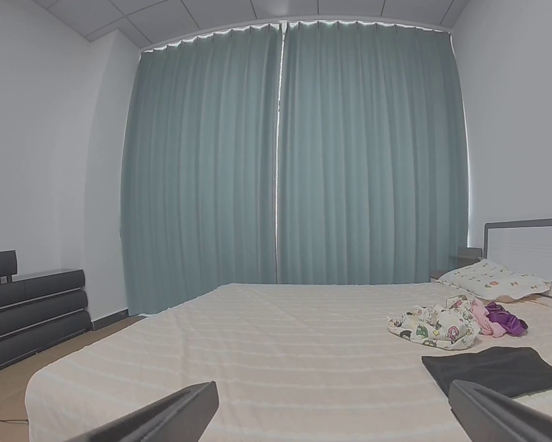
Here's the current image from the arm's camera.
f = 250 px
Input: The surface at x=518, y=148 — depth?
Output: approx. 113.1 centimetres
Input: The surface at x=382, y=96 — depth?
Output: approx. 202.4 centimetres
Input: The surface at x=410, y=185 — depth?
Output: approx. 192.0 centimetres
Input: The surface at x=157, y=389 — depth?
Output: approx. 46.8 centimetres
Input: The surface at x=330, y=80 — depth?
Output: approx. 212.9 centimetres
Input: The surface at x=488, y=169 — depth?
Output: approx. 148.7 centimetres
